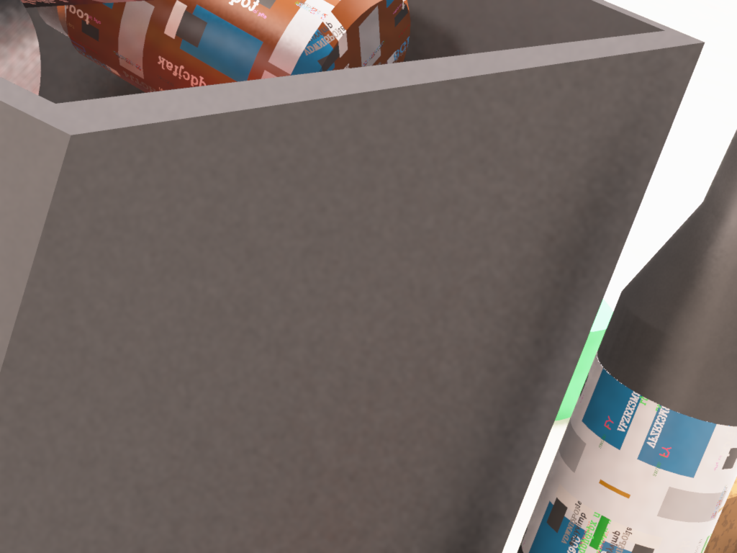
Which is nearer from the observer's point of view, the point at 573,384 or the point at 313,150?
the point at 313,150

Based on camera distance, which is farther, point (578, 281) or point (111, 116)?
point (578, 281)

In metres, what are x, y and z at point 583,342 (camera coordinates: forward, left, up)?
(0.729, -0.080, -0.024)

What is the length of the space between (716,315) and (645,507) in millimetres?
69

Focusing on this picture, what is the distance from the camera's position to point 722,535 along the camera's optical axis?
0.805 m

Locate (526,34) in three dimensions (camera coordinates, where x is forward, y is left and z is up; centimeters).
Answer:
(71.2, -5.7, 8.7)

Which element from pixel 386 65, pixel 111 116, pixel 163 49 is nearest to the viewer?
pixel 111 116

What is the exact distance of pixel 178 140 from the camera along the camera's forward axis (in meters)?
0.375

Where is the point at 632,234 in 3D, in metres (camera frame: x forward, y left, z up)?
(1.328, -0.178, 0.028)

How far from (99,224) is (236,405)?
10.5 centimetres

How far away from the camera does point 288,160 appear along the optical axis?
1.393 ft

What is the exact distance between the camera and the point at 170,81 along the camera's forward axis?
677 millimetres

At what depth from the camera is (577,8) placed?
0.702 metres

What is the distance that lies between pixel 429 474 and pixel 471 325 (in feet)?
0.189

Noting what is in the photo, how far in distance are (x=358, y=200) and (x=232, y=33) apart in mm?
201

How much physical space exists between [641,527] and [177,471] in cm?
25.6

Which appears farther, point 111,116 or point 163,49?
point 163,49

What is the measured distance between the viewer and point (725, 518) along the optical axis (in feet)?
2.621

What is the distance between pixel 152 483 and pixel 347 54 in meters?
0.261

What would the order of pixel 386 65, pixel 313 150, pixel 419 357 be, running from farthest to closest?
pixel 419 357 → pixel 386 65 → pixel 313 150

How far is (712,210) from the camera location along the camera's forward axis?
647 millimetres

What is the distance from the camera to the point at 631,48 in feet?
2.062

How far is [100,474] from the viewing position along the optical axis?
16.10 inches
